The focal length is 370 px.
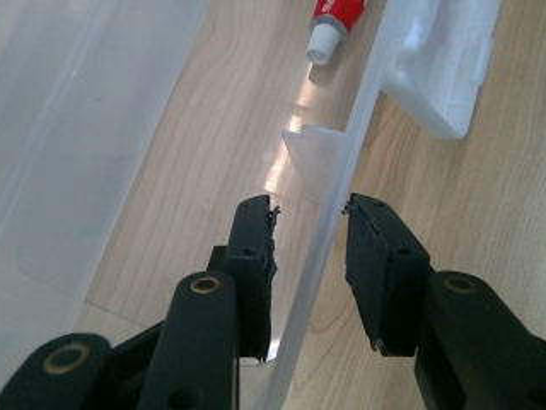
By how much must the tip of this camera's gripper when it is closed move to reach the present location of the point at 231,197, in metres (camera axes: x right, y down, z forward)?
(-0.032, -0.012, 0.093)

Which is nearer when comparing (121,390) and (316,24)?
(121,390)

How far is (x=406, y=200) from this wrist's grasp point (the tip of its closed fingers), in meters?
0.098

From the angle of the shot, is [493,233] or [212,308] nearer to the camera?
[212,308]

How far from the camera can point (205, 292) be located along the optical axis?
0.228ft

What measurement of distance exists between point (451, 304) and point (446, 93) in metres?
0.099

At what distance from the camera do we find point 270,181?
0.671 feet

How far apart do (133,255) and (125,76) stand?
11.4 cm

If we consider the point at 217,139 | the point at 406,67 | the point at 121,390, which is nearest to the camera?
the point at 121,390

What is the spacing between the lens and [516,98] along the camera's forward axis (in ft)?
0.629

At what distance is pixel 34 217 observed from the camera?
0.224 metres

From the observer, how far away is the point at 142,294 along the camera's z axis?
203 millimetres

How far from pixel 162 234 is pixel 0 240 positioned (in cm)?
10.7

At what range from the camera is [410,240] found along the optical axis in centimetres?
8.1

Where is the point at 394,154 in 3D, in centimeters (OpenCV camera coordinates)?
(6.4, -2.7, 19.6)

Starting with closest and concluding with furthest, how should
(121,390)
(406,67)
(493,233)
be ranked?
(121,390)
(406,67)
(493,233)

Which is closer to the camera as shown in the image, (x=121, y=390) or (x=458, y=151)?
(x=121, y=390)

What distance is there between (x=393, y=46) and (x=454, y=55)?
0.164 ft

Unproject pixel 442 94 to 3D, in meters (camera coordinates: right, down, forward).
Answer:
(0.062, -0.040, 0.135)

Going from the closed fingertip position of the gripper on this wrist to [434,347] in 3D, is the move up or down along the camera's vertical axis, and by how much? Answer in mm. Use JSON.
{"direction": "down", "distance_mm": 19}

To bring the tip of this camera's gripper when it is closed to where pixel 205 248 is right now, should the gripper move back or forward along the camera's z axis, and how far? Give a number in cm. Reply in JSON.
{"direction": "forward", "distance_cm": 8.9}

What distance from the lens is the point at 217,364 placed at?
5.3 centimetres

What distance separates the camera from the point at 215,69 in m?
0.224

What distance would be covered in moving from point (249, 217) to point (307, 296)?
0.082 ft

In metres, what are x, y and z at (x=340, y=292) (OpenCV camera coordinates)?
(0.034, 0.045, 0.188)

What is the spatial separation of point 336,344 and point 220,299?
13.3 cm

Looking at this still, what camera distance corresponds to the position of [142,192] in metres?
0.216
